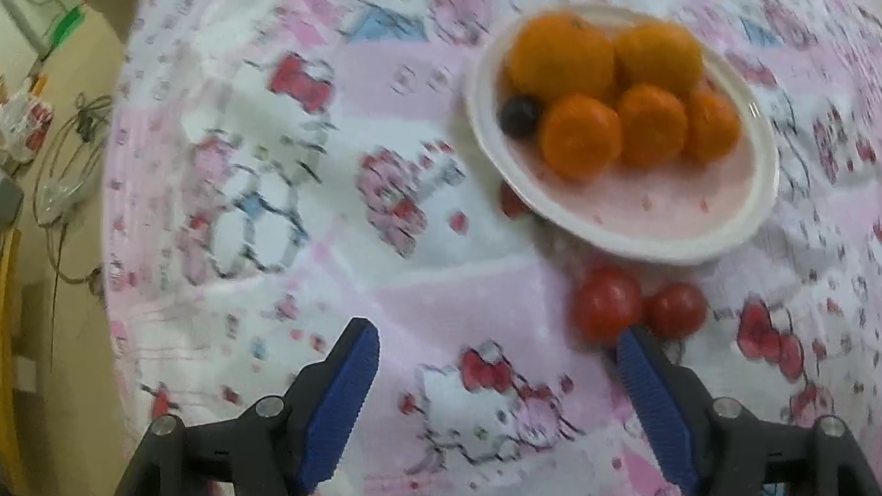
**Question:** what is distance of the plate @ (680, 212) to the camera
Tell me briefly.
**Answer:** Roughly 21.0 cm.

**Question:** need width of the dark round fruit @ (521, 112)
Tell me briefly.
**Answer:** Roughly 2.2 cm.

